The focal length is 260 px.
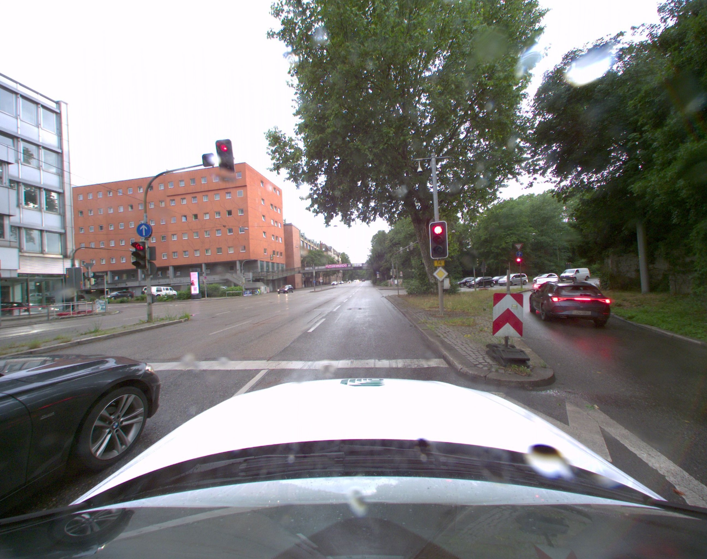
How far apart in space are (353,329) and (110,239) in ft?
262

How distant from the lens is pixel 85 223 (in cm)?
6326

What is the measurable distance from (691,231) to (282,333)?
14.0 meters

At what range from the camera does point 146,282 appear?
60137 mm

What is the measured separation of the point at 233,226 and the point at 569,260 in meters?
77.0

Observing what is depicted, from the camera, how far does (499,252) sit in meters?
54.9

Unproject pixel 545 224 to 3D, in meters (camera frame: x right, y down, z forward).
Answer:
(41.95, -11.91, 59.33)

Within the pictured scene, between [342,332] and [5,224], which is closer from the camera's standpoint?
[342,332]

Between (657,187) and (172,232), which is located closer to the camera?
(657,187)

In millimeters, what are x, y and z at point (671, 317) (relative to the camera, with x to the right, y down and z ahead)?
(10444, 1307, 8828)

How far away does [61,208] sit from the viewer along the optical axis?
23307 mm

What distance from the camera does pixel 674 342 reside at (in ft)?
21.7

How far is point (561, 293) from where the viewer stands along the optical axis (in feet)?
28.6

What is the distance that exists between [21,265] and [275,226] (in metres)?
52.1

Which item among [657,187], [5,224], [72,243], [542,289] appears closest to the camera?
[657,187]

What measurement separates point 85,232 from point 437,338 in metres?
88.9

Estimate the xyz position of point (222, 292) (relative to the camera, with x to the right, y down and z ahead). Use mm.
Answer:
(-23063, 2400, 44872)

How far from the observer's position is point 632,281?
1772 cm

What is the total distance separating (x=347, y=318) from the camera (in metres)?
10.7

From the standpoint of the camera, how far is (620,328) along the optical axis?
27.2 feet

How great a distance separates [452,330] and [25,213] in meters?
32.7

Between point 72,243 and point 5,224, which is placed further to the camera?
point 72,243

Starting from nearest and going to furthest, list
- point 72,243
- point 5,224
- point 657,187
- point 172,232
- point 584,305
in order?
point 657,187
point 584,305
point 5,224
point 72,243
point 172,232
